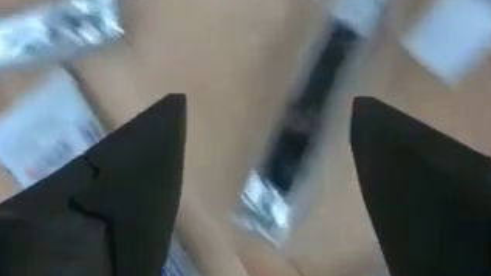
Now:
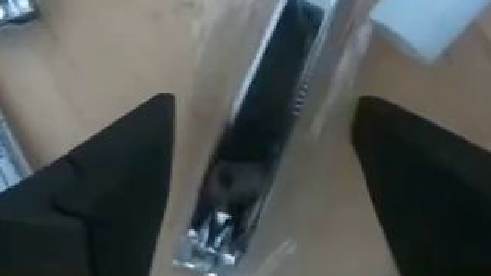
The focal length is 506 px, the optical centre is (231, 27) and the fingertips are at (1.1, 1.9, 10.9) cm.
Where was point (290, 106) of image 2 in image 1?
[326, 107]
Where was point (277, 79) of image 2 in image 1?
[318, 88]
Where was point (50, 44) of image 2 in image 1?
[130, 54]
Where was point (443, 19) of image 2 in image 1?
[460, 49]
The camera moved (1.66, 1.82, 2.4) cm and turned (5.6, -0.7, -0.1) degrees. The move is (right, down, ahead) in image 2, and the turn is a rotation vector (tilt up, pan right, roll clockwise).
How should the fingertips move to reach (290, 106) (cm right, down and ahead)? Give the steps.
Same point in image 1: (326, 107)
Lens distortion: small
Without the rotation = (326, 107) rotated by (-5.6, 0.7, 0.1) degrees = (334, 159)
Parallax in y = 159 - 106 = 53 px
Pixels from centre = 159 - 27 = 132 px
Depth = (focal length · move down - pixels from centre · move ahead) / parallax = (506 · 1.82 - 132 · 2.4) / 53 = (920.92 - 316.8) / 53 = 604.12 / 53 = 11.4 cm
Right of the camera = (x - centre x) · depth / focal length = (290 - 231) · 11.4 / 506 = 1.3 cm
Down from the camera = (y - centre y) · depth / focal length = (106 - 27) · 11.4 / 506 = 1.8 cm
Offset = (right, down, depth) - fingertips = (1.3, 1.8, 11.4) - (1.1, 1.9, 10.9) = (0.2, -0.1, 0.5) cm
Between the fingers? yes
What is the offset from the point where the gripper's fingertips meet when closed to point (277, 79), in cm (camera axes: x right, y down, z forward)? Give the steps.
Same point in image 1: (318, 88)
Lens distortion: small
Without the rotation = (318, 88) rotated by (-5.6, 0.7, 0.1) degrees = (326, 139)
Parallax in y = 139 - 79 = 60 px
Pixels from centre = 139 - 27 = 112 px
Depth = (focal length · move down - pixels from centre · move ahead) / parallax = (506 · 1.82 - 112 · 2.4) / 60 = (920.92 - 268.8) / 60 = 652.12 / 60 = 10.9 cm
Right of the camera = (x - centre x) · depth / focal length = (277 - 231) · 10.9 / 506 = 1.0 cm
Down from the camera = (y - centre y) · depth / focal length = (79 - 27) · 10.9 / 506 = 1.1 cm
Offset = (right, down, depth) - fingertips = (1.0, 1.1, 10.9) - (1.1, 1.9, 10.9) = (-0.1, -0.8, 0.0) cm
Between the fingers? yes
